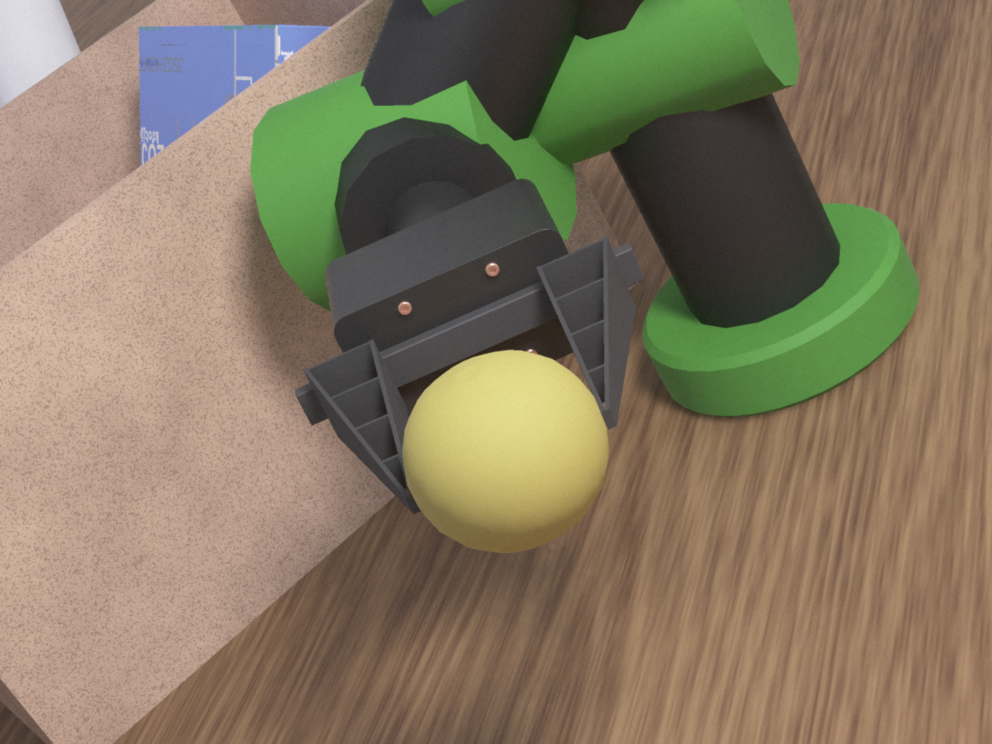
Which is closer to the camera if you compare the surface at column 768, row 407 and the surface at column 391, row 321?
the surface at column 391, row 321
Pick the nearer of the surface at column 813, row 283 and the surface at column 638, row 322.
the surface at column 813, row 283
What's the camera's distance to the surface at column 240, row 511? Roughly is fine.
35 inches
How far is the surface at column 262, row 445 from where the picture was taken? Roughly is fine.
35 inches
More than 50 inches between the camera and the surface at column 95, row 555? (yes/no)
no
